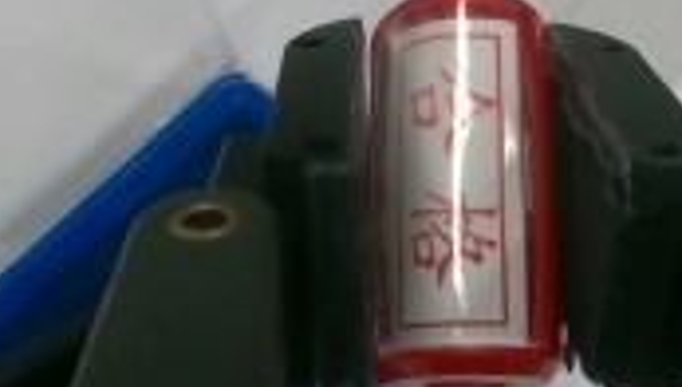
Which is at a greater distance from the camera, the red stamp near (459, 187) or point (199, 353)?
the red stamp near (459, 187)

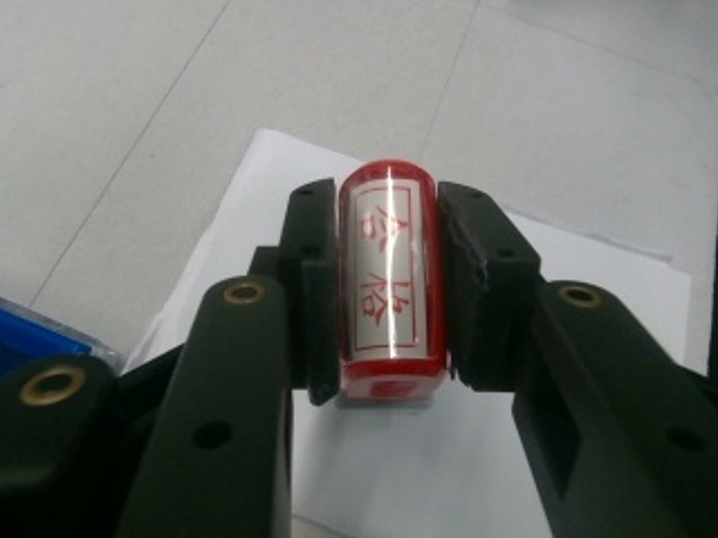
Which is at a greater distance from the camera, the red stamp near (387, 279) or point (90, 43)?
point (90, 43)

